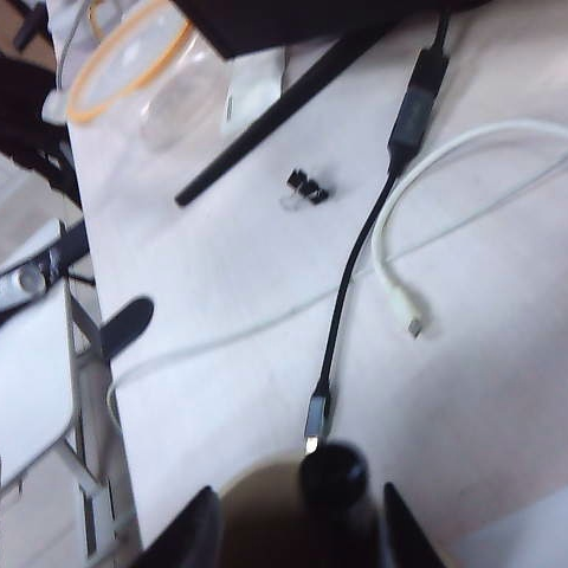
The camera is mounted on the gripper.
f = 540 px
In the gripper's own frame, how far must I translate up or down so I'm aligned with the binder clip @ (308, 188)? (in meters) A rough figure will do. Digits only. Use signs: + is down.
0.05
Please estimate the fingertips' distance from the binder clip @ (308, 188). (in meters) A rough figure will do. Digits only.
0.28
